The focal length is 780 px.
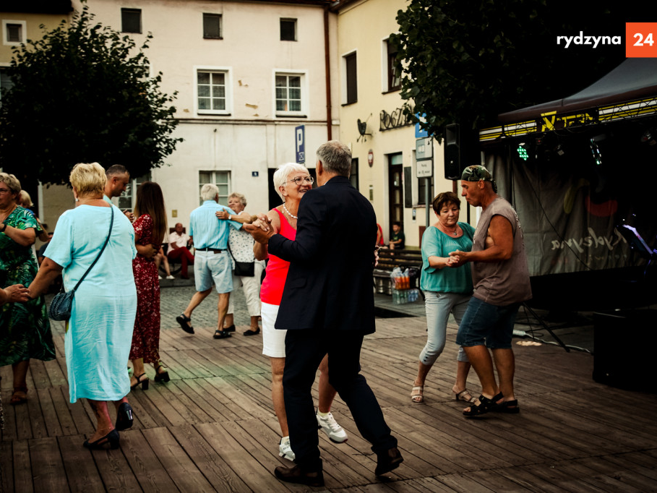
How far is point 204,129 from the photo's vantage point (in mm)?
26385

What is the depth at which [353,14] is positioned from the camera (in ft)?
85.5

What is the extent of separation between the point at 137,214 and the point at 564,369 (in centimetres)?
458

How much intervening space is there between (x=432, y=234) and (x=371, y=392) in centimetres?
220

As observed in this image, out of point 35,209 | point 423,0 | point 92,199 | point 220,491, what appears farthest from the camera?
point 35,209

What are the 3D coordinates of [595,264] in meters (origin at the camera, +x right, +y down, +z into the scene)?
(3.93, 0.26, 11.48)

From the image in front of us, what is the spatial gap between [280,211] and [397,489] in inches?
72.7

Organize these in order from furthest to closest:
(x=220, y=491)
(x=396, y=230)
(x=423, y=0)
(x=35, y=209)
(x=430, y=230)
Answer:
(x=35, y=209)
(x=396, y=230)
(x=423, y=0)
(x=430, y=230)
(x=220, y=491)

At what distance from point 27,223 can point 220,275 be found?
393 centimetres

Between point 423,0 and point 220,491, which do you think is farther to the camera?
point 423,0

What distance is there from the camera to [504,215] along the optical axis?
6020 mm

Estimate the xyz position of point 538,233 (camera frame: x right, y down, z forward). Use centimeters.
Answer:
(308, -19, 1143)

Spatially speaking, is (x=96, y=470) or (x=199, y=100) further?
(x=199, y=100)

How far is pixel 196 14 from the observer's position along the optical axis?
84.9 feet

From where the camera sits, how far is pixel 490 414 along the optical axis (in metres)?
6.26

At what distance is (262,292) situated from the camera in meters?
5.15

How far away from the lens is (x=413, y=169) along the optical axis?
2246 cm

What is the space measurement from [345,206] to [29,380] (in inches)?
189

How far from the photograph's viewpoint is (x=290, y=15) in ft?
88.5

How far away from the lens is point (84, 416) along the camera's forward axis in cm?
629

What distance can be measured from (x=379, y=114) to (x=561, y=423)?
19469mm

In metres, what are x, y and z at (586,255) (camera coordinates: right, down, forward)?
(3.79, 0.13, 11.46)

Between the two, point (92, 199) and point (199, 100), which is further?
point (199, 100)
